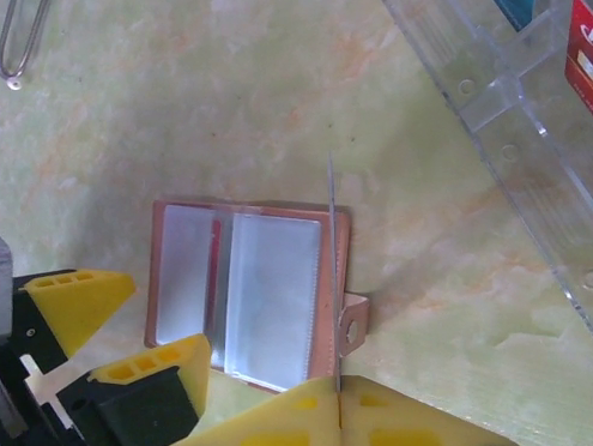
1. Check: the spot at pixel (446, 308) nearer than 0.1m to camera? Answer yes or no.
No.
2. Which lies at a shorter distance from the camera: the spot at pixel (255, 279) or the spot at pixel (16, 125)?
spot at pixel (255, 279)
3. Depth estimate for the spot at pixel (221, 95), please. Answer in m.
0.307
